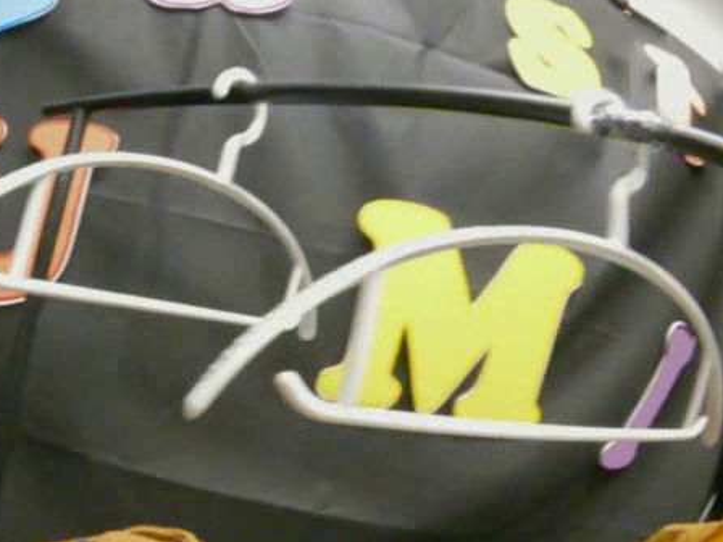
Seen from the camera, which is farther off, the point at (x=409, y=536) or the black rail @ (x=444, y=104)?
The point at (x=409, y=536).
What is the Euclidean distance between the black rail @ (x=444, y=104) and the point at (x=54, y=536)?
28.0 in.
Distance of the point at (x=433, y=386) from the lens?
25.6 in.
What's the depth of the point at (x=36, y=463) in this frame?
20.4 in.
